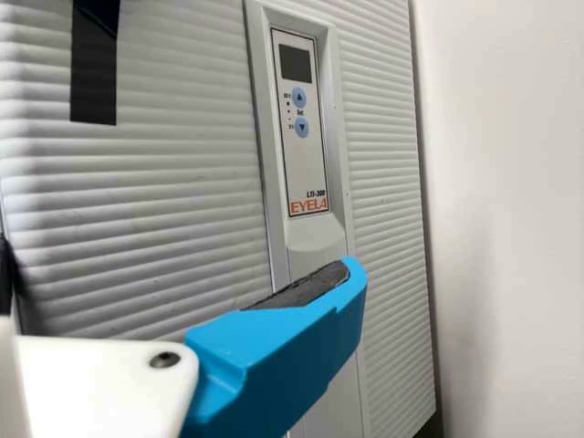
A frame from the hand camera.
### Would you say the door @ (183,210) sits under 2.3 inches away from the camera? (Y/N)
N

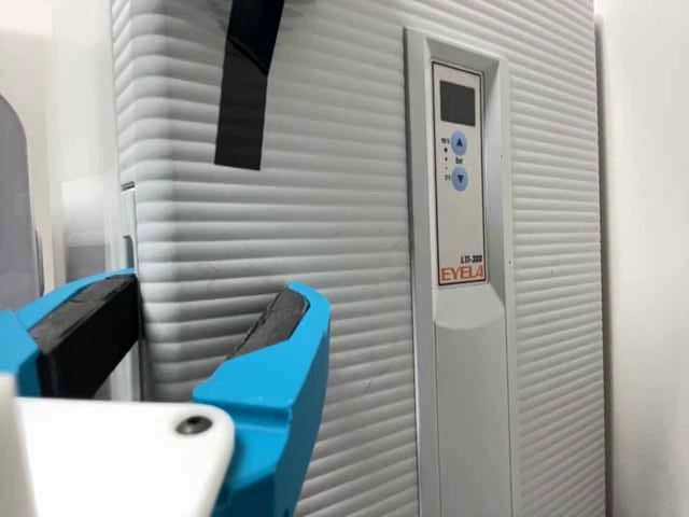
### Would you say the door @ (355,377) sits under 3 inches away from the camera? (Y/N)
N

